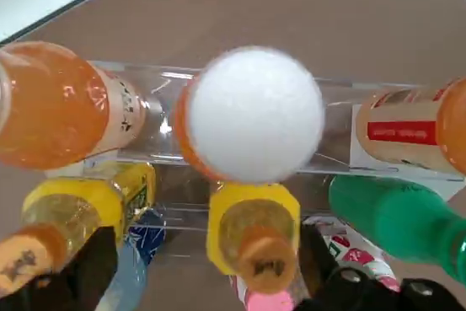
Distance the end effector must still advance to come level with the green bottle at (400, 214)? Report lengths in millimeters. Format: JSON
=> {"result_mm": 95}
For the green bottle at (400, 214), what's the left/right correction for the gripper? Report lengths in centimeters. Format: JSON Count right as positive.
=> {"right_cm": 14.3}
